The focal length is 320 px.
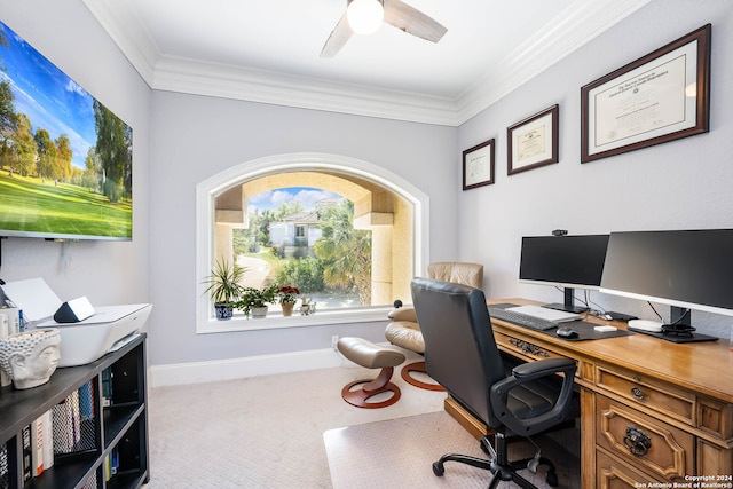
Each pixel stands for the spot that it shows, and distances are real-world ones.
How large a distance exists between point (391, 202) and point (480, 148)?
1111mm

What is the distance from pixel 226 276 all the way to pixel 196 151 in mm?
1153

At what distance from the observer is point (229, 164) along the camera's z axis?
2.91 meters

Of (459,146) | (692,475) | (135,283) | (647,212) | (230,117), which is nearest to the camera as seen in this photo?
(692,475)

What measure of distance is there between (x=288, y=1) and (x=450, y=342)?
7.47 ft

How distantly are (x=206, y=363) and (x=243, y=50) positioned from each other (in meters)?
2.69

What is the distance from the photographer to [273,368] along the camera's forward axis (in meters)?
3.01

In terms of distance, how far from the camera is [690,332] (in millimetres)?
1472

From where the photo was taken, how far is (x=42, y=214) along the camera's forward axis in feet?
4.18

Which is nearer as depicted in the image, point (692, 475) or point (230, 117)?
point (692, 475)

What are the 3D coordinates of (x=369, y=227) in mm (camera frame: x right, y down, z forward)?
(33, -199, 3678)

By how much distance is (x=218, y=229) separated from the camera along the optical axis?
10.2ft

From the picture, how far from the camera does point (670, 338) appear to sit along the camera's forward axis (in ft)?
4.64

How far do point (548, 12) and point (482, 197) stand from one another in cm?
153

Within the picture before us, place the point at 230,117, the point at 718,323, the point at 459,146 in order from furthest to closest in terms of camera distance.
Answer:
1. the point at 459,146
2. the point at 230,117
3. the point at 718,323

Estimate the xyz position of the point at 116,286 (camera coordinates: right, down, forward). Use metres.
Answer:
(-1.66, 0.28, 2.11)

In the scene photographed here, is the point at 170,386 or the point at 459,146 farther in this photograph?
the point at 459,146

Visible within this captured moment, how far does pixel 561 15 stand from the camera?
7.05 ft

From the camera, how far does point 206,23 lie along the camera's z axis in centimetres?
225

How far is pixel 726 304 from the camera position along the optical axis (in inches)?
49.5

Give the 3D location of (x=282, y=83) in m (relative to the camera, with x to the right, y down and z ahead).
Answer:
(-0.78, -1.51, 2.96)

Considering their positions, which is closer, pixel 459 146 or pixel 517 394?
pixel 517 394

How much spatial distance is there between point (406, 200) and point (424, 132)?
30.5 inches
